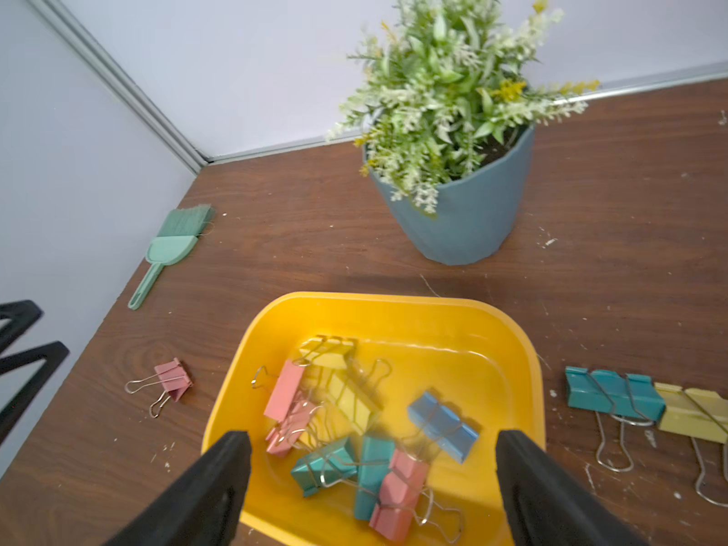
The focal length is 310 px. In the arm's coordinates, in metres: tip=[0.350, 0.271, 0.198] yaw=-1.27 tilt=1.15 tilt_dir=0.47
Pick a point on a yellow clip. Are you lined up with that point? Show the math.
Yellow clip: pixel (717, 415)
Where the gripper would land if lowered vertically: (447, 496)
Error right in the image ≈ 0.172 m
Error up in the image ≈ 0.035 m
Image right, in the arm's axes = (cos(yaw), sin(yaw)) = (cos(-1.27), sin(-1.27)) = (0.296, -0.955)
Image up, in the arm's axes = (-sin(yaw), cos(yaw)) = (0.955, 0.296)
Move = error right * image right + error up * image up = 0.172 * (0.296, -0.955) + 0.035 * (0.955, 0.296) = (0.084, -0.154) m
Goal = tip + move = (0.350, 0.271) + (0.084, -0.154) = (0.434, 0.117) m
Length of the move = sqrt(0.084^2 + (-0.154)^2) = 0.175 m
Lined up (within 0.02 m)? 0.175 >= 0.02, so no
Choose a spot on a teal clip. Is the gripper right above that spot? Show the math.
Teal clip: pixel (613, 392)
Where the gripper would land if lowered vertically: (447, 496)
Error right in the image ≈ 0.124 m
Error up in the image ≈ 0.054 m
Image right, in the arm's axes = (cos(yaw), sin(yaw)) = (cos(-1.27), sin(-1.27)) = (0.296, -0.955)
Image up, in the arm's axes = (-sin(yaw), cos(yaw)) = (0.955, 0.296)
Move = error right * image right + error up * image up = 0.124 * (0.296, -0.955) + 0.054 * (0.955, 0.296) = (0.088, -0.102) m
Goal = tip + move = (0.350, 0.271) + (0.088, -0.102) = (0.438, 0.169) m
Length of the move = sqrt(0.088^2 + (-0.102)^2) = 0.135 m
Lined up (within 0.02 m)? 0.135 >= 0.02, so no
